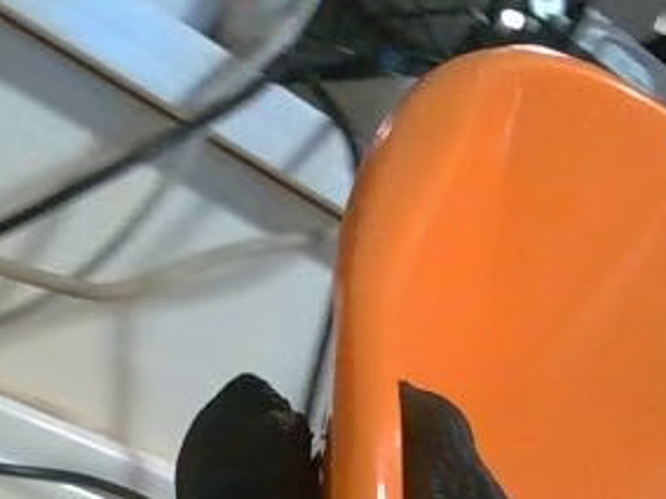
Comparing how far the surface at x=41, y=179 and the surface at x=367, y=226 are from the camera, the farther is the surface at x=41, y=179.
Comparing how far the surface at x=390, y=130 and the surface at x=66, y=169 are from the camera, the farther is the surface at x=66, y=169.
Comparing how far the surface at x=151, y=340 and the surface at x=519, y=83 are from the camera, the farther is the surface at x=151, y=340.
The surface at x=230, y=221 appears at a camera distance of 50.8 centimeters.
